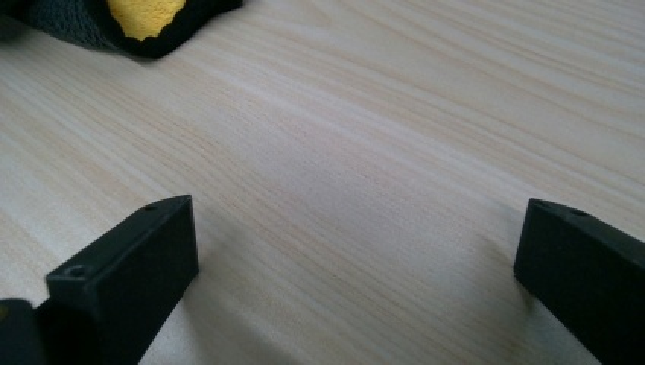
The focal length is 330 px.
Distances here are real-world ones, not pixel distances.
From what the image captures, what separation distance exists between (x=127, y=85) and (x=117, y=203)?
5.1cm

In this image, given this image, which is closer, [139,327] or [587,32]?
[139,327]

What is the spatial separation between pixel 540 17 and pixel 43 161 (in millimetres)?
208

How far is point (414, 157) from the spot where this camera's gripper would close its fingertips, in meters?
0.029

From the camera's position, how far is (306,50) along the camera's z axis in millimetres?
137

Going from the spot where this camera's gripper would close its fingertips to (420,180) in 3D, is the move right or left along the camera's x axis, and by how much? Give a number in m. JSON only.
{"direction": "right", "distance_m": 0.024}

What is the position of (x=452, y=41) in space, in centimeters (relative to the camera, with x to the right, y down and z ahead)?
(5.6, -6.0, 13.9)

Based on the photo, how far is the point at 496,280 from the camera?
94mm

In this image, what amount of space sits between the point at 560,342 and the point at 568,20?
5.40 inches

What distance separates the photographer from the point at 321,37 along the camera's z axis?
14.1cm

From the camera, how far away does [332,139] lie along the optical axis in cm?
11.7

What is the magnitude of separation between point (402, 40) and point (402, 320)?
11.1 centimetres

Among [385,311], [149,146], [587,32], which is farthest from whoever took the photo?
[587,32]

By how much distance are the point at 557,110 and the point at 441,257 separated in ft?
0.252

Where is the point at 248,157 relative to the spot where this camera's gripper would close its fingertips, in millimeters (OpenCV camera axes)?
(-34, -17, 1)

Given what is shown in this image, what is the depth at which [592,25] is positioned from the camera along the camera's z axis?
0.474 feet

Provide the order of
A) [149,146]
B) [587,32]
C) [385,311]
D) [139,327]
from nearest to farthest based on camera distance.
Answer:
[139,327] < [385,311] < [149,146] < [587,32]

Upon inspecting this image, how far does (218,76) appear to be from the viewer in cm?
13.1

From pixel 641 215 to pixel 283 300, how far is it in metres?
0.114

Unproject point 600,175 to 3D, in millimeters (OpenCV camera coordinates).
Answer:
(94, -3, 110)

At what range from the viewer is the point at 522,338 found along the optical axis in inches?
3.45

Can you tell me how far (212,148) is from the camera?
11.5 centimetres

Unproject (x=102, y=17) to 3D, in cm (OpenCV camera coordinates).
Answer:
(-8.2, -6.2, 12.2)

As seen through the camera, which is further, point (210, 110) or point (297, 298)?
point (210, 110)

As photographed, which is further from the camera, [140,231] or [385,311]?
[385,311]

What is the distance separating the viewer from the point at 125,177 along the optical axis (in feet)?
0.361

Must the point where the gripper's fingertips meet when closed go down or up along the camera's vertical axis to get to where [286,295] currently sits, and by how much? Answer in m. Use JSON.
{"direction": "down", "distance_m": 0.023}
